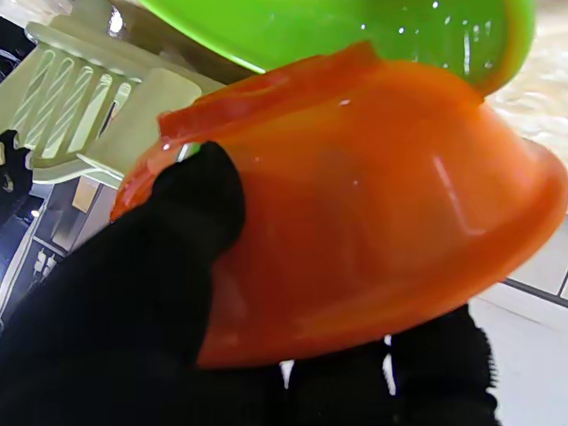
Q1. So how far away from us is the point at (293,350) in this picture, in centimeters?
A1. About 10.3 centimeters

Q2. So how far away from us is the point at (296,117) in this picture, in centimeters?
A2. About 12.2 centimeters

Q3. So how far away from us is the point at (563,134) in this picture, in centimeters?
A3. About 31.2 centimeters

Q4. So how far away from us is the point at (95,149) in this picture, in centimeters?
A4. About 35.5 centimeters

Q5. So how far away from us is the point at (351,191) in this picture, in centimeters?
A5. About 10.9 centimeters

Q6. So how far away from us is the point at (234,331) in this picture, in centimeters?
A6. About 10.4 centimeters

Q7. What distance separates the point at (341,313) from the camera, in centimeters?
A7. About 10.3 centimeters

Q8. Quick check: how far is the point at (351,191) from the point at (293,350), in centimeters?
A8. About 4.1 centimeters

